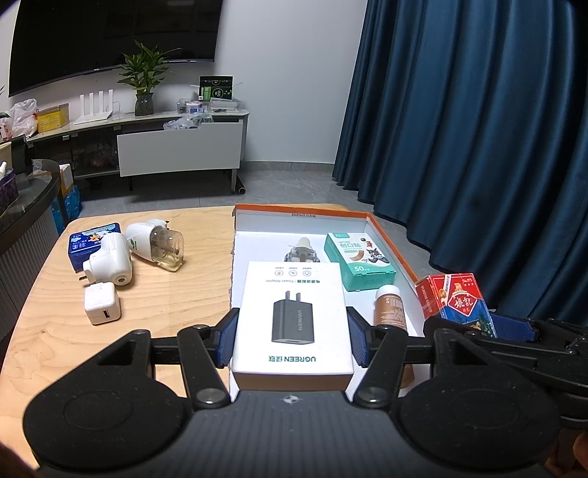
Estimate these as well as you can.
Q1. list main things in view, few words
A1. charger box, white bin, green-and-white box, brown bottle, red box, blue box, white gadgets, table, plant, curtain, black grippers

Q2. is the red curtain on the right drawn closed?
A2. The curtain on the right is blue, not red, and it hangs closed.

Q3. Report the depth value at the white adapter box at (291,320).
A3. 13.3 cm

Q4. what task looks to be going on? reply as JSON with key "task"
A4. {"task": "moving items into or out of a bin"}

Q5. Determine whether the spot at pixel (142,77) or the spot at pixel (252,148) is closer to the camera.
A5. The spot at pixel (142,77)

